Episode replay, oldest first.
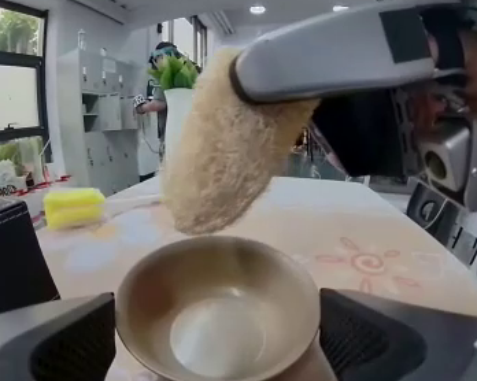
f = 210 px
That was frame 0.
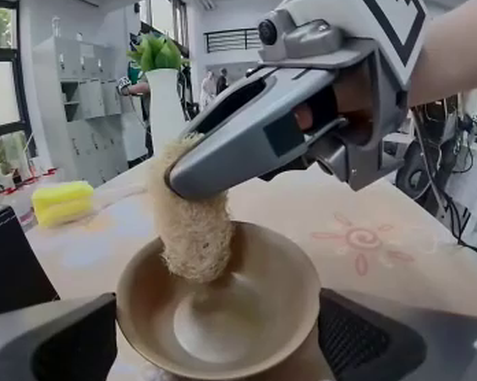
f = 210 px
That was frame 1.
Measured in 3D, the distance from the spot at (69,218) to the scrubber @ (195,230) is 9.8 inches.
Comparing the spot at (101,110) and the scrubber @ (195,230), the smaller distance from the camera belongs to the scrubber @ (195,230).
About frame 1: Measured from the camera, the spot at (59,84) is 57.9 inches away.
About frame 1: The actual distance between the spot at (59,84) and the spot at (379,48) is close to 97.9 inches.
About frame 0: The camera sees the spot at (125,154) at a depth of 97.3 inches.
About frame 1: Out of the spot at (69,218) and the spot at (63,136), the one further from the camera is the spot at (63,136).
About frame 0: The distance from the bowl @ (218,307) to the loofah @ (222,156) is 4.3 inches.
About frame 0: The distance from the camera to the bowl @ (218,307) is 5.5 inches.
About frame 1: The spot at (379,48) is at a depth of 3.4 inches.
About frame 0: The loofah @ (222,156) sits 4.1 inches from the camera.
